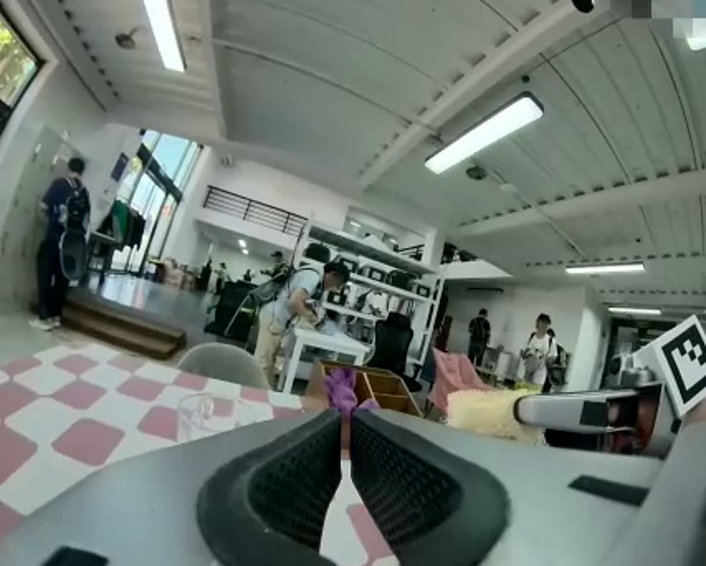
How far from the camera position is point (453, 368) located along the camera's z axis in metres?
2.547

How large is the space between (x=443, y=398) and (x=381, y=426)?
8.982 feet

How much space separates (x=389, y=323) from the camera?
2.797m

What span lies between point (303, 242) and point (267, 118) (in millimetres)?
1571

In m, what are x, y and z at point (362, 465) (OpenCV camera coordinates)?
(0.005, 0.080, 0.095)

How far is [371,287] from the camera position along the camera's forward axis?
3.075 meters

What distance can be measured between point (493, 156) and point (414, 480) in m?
2.860

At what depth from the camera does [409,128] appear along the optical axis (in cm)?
218.2

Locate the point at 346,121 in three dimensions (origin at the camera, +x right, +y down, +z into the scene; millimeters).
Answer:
(-60, -1703, 2373)

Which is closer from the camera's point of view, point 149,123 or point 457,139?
point 457,139

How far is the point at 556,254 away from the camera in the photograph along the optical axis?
135.33 inches

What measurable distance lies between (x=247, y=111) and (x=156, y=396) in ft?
10.396

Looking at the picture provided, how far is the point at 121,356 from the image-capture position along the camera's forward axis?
1.299 ft

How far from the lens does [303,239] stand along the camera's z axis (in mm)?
2644

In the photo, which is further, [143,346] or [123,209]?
[123,209]

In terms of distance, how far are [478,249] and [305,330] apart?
3.489m

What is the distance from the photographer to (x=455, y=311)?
524.3cm

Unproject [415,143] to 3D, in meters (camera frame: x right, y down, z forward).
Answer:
(0.613, -1.354, 2.211)

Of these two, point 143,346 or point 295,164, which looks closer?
point 143,346

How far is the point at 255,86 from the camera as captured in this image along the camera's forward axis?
2.046 meters

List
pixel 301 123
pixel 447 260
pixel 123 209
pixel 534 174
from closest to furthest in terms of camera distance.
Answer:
pixel 534 174
pixel 301 123
pixel 123 209
pixel 447 260

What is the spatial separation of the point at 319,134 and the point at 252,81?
95.7 centimetres

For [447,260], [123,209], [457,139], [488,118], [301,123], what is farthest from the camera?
[447,260]
